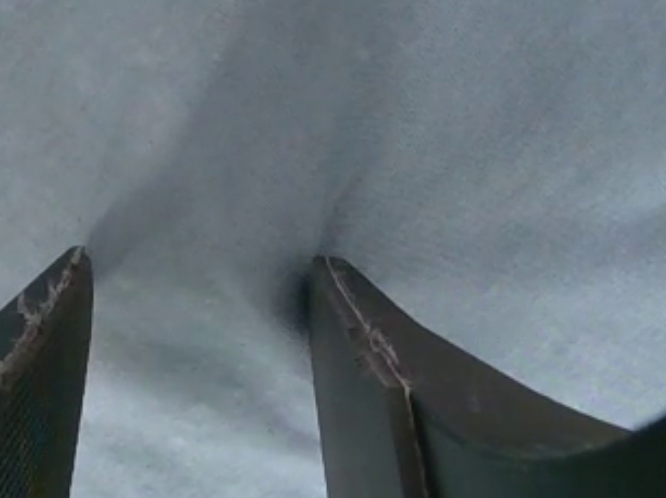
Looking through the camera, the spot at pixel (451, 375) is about 9.8 cm away.
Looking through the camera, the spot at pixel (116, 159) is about 14.1 cm away.
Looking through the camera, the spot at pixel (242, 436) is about 16.6 cm away.
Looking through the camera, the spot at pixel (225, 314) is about 15.3 cm away.
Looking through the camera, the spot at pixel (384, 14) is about 13.4 cm away.
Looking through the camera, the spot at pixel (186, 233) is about 14.7 cm away.
